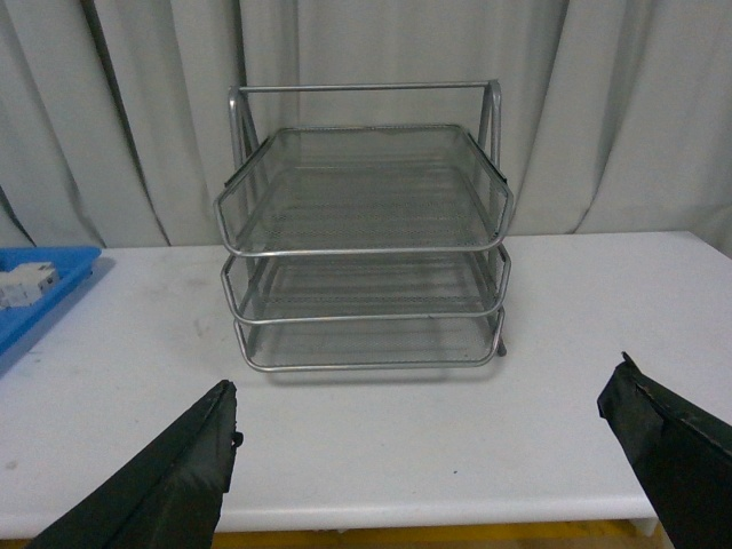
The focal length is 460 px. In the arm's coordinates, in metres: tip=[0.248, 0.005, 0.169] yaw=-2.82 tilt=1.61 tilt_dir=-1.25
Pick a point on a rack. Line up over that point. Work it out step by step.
Rack: pixel (418, 246)
Spot straight below the gripper: below the picture
Offset right in the picture ≈ 0.032 m
Offset up in the picture ≈ 0.273 m
Picture right, in the arm's axes = (cos(yaw), sin(yaw)) = (cos(-2.82), sin(-2.82)) = (-0.949, -0.316)
Picture up, in the arm's axes = (-sin(yaw), cos(yaw)) = (0.316, -0.949)
Move = offset right * picture right + offset up * picture up = 0.032 * (-0.949, -0.316) + 0.273 * (0.316, -0.949) = (0.056, -0.269) m
Target = tip + move = (0.248, 0.005) + (0.056, -0.269) = (0.304, -0.264) m
Length of the move = sqrt(0.056^2 + (-0.269)^2) = 0.275 m
Lined up already (within 0.02 m)? 0.275 >= 0.02, so no
